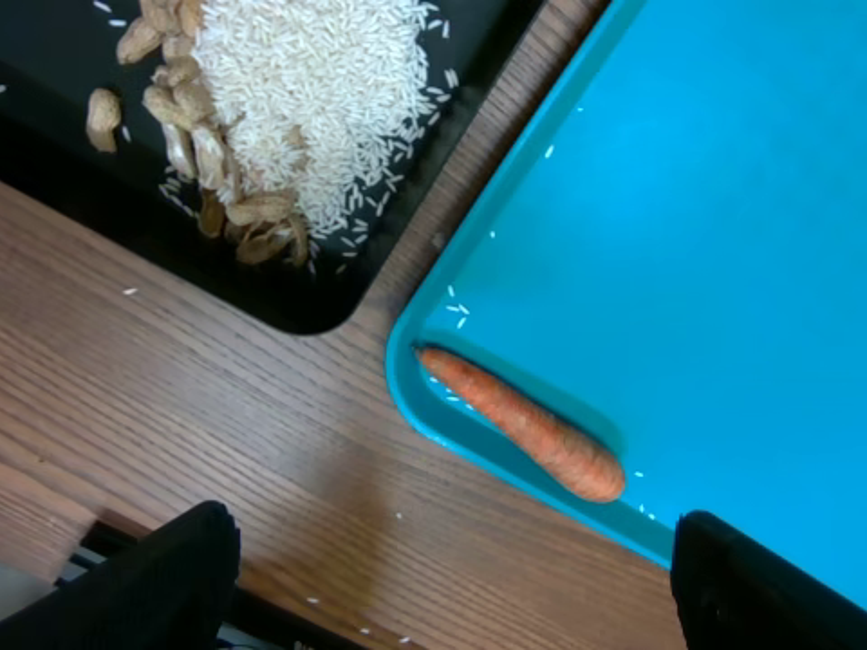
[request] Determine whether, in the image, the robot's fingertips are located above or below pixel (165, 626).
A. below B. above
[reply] B.
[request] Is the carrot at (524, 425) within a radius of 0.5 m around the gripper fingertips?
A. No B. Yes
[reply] B.
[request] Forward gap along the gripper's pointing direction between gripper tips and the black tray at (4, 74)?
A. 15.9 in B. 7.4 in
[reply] B.
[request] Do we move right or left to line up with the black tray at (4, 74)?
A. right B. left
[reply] B.
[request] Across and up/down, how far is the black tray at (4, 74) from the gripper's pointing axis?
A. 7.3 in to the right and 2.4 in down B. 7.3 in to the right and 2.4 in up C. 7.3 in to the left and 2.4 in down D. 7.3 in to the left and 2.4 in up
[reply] D.
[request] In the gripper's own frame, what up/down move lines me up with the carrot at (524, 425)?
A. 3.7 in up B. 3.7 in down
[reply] B.
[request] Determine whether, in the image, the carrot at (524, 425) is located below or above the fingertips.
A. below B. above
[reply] B.
